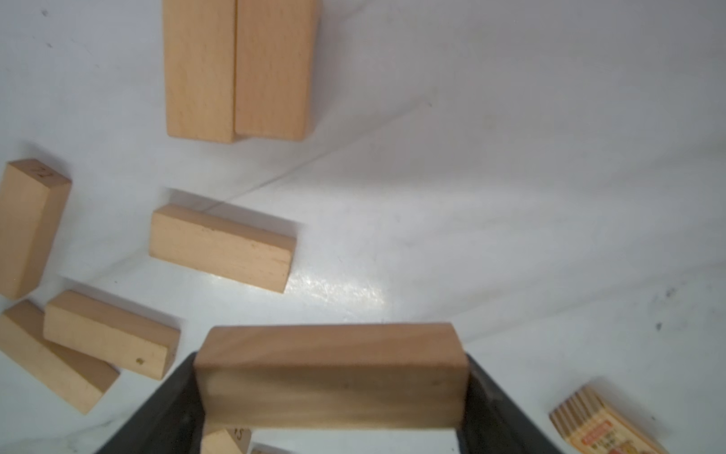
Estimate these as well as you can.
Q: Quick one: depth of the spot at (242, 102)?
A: 11.5 centimeters
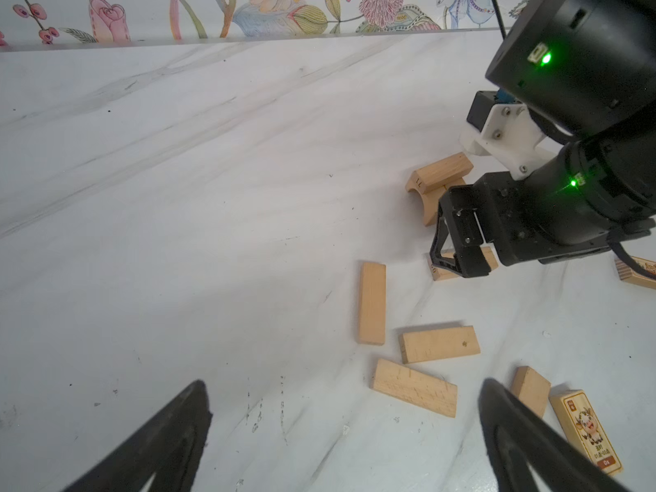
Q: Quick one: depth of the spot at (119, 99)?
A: 37.4 centimeters
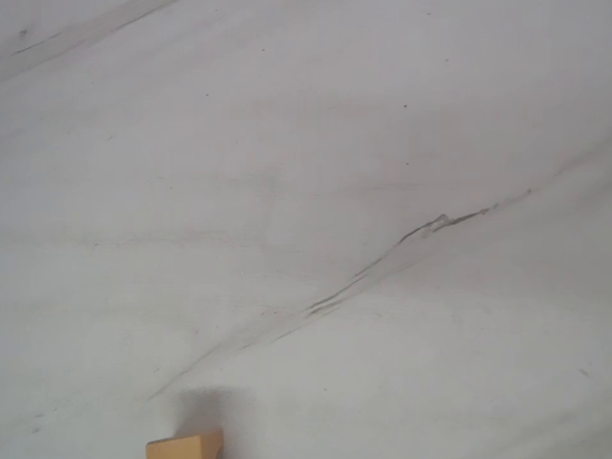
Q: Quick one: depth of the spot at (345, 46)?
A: 29.4 centimeters
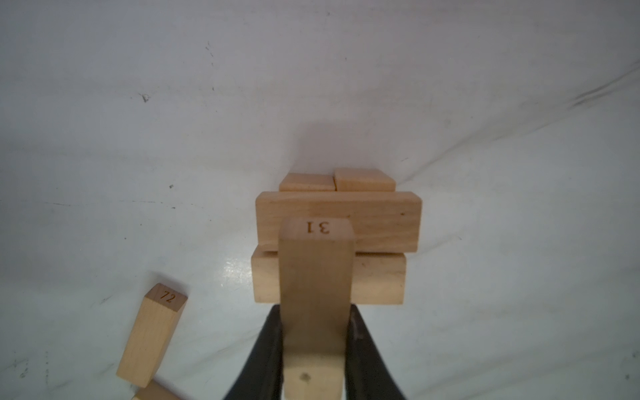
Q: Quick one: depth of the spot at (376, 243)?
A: 10.2 centimeters
